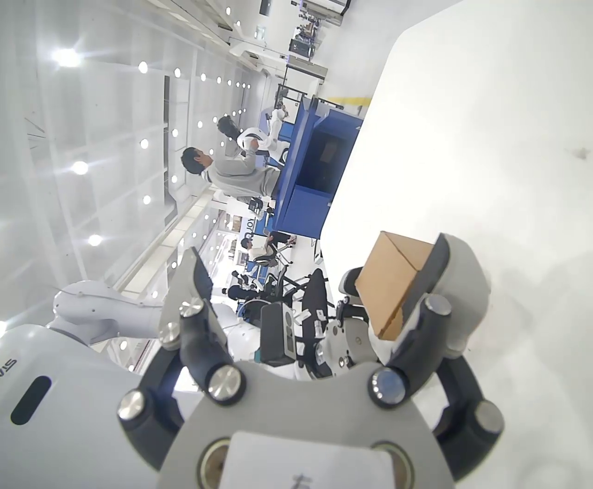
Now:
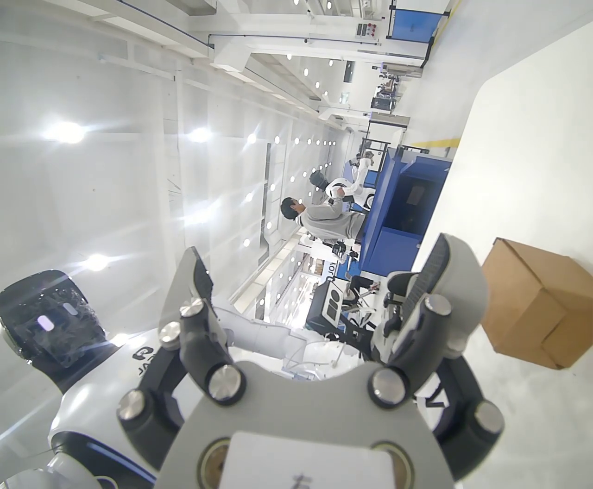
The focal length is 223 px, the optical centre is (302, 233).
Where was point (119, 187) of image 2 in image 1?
out of view
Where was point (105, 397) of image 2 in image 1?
out of view
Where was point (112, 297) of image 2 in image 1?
out of view
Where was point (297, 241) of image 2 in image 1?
[210, 196]
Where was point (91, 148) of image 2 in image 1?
out of view
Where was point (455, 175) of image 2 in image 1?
[365, 134]
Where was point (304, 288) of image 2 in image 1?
[222, 246]
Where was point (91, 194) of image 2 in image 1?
out of view
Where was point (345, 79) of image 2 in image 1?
[262, 11]
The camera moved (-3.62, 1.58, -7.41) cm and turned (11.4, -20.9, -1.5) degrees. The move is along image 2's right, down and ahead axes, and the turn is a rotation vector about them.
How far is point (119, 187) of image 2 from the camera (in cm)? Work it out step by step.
Match in image 1: out of view, so can't triangulate
Depth by eye ≈ 309.7 cm
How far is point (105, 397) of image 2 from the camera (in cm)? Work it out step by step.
Match in image 1: out of view, so can't triangulate
Depth by eye ≈ 32.3 cm
